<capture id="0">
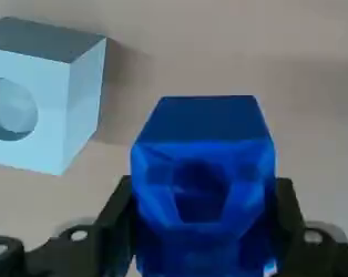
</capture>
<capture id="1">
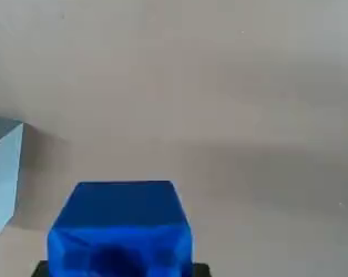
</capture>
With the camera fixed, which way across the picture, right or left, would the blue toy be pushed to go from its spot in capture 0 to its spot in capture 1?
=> left
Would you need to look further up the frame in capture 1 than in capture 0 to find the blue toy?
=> no
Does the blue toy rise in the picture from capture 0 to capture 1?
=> no
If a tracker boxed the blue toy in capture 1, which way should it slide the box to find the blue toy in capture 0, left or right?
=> right
